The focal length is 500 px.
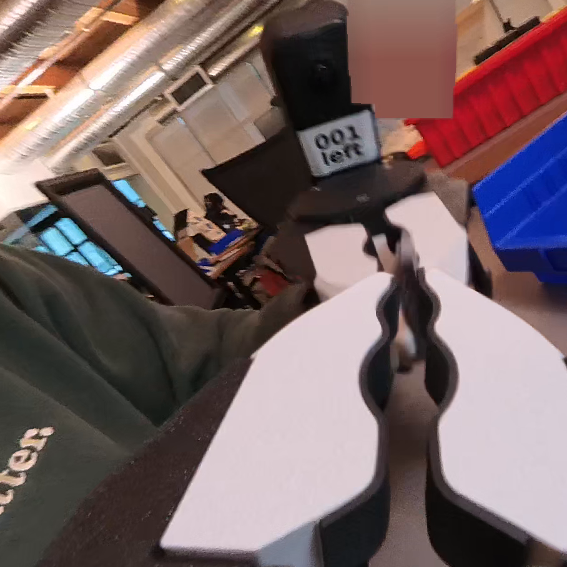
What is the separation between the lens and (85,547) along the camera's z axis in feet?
0.230

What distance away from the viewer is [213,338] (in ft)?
1.600

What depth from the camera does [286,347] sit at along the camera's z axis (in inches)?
3.95

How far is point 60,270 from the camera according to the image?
43.7 cm

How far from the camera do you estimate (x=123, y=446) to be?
36.0cm

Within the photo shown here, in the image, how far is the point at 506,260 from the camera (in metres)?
0.390

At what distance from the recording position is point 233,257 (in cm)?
408.9

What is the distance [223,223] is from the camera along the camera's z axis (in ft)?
16.170

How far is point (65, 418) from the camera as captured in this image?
33.6cm
